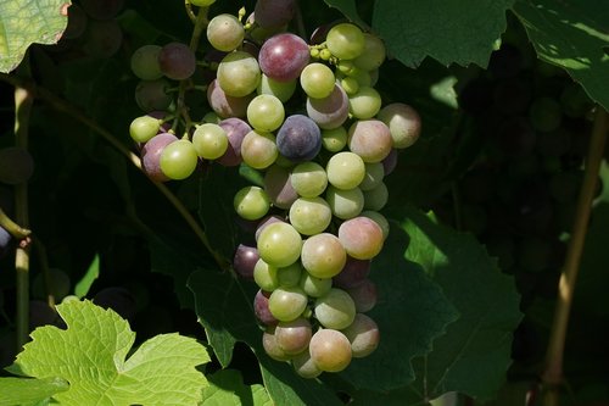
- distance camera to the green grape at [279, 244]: 55.8 cm
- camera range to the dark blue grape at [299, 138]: 55.3 cm
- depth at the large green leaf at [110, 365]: 57.2 cm
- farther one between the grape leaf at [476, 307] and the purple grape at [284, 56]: The grape leaf
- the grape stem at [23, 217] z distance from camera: 62.6 cm
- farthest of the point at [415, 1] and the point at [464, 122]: The point at [464, 122]
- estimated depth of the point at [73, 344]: 57.0 cm
